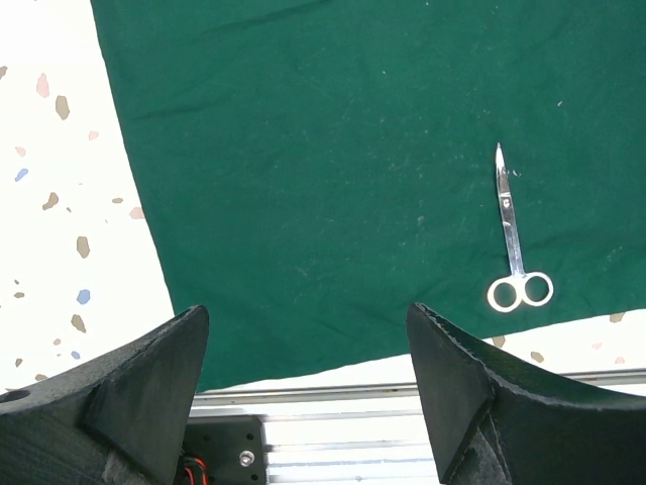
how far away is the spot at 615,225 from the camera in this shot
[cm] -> 31.5 cm
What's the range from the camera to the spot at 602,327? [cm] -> 33.0 cm
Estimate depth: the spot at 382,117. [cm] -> 31.4 cm
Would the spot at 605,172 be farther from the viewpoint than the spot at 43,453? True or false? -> True
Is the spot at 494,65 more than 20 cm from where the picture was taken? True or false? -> True
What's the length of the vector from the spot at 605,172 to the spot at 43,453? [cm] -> 37.5 cm
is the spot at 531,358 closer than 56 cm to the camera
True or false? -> True
